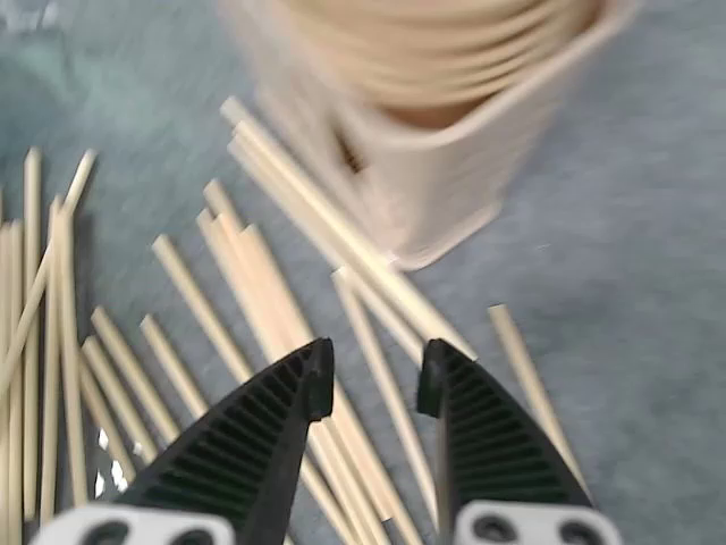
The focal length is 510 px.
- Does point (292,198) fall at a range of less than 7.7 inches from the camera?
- No.
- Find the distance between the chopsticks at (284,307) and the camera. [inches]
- ~10.5 inches.
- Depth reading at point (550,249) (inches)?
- ~10.5 inches.
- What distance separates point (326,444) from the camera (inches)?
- ~9.9 inches.
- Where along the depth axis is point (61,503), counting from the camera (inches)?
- ~9.9 inches.
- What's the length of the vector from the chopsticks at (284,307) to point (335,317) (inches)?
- ~1.1 inches.
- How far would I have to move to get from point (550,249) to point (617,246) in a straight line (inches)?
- ~1.3 inches.
